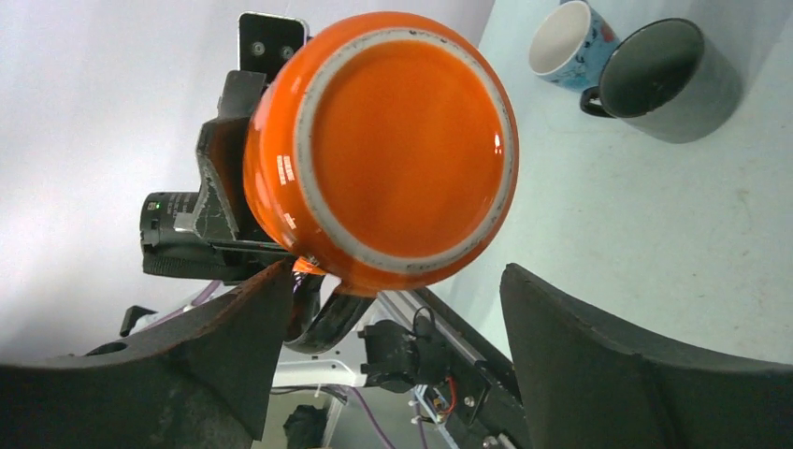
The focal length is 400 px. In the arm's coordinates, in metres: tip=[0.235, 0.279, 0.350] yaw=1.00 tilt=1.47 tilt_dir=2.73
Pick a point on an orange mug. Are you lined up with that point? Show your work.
Orange mug: pixel (381, 163)
Where the gripper would land, going straight down: (773, 355)
Offset right in the image ≈ 0.043 m (measured in the arm's xy plane; from this camera angle, the point appears left of the landing spot)
Offset up in the image ≈ 0.010 m
Image right, in the arm's axes = (cos(yaw), sin(yaw)) = (cos(1.00), sin(1.00)) = (0.540, 0.841)
Image up, in the arm's axes = (-sin(yaw), cos(yaw)) = (-0.841, 0.540)
Move = offset right · image right + offset up · image up = 0.043 · (0.540, 0.841) + 0.010 · (-0.841, 0.540) = (0.015, 0.042) m
Target = tip + move = (0.235, 0.279) + (0.015, 0.042) = (0.250, 0.321) m
Distance to move = √(0.015² + 0.042²) = 0.045 m
Lined up (within 0.02 m)? 0.045 ≥ 0.02, so no
